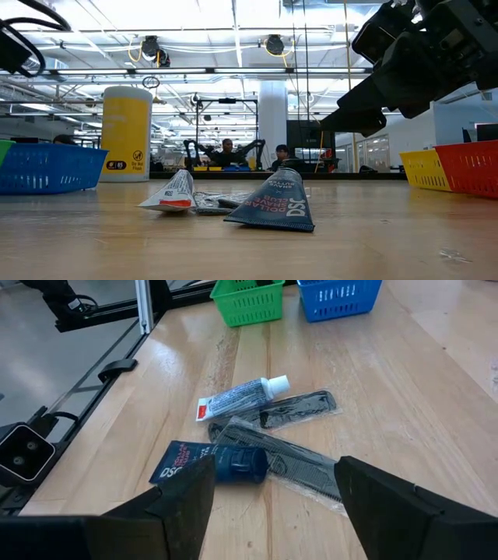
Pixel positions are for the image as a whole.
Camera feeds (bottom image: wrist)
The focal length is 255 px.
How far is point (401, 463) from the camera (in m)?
0.18
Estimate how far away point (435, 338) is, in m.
0.28
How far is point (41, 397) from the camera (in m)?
1.79
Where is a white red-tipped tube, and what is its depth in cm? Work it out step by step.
Location: (239, 397)
Edges: (197, 412), (289, 383)
Span in pixels = √((289 - 197)² + (412 - 383)²) = 96 px
Physical span ≈ 10.0 cm
Distance = focal length · physical span / span in pixels = 255 · 10.0 / 96 = 26.6 cm
